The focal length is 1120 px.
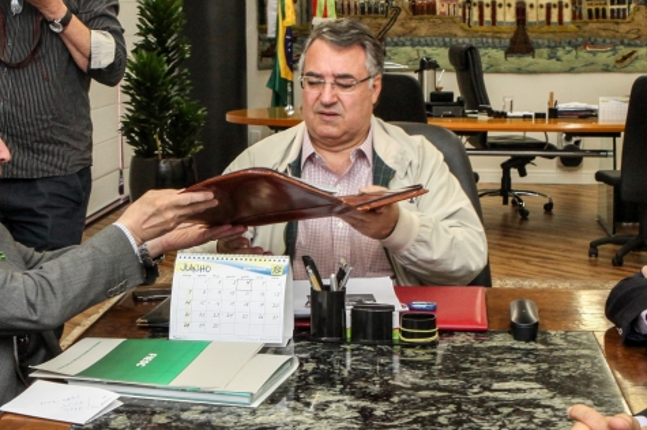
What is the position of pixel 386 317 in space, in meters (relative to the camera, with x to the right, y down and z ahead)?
(0.12, 0.20, 2.15)

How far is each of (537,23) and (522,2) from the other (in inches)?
9.0

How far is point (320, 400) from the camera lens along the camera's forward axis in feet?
5.97

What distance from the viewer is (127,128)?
278 inches

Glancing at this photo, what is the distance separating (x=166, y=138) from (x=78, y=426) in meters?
5.48

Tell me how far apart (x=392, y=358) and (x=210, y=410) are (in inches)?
16.3

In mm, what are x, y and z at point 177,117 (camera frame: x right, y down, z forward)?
(-904, -603, 7046)

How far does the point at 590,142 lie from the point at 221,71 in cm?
325

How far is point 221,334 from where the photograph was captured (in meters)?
2.13

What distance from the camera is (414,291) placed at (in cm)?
247

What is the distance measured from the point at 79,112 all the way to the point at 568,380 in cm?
219

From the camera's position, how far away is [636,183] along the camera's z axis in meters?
6.35

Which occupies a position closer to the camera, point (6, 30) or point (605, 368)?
point (605, 368)

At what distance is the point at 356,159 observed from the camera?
9.53 feet

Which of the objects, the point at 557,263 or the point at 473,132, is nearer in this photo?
the point at 557,263

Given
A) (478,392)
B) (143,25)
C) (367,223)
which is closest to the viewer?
(478,392)

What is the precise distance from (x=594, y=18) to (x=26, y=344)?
8.28 m

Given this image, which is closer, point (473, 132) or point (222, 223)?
point (222, 223)

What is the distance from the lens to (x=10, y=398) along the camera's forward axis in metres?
2.06

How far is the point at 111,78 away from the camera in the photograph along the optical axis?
3.66 meters

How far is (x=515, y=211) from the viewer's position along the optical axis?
8.41 metres

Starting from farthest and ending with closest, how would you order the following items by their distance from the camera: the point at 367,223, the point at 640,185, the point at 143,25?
the point at 143,25 → the point at 640,185 → the point at 367,223

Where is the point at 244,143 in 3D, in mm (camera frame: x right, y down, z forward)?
(-654, -592, 9383)
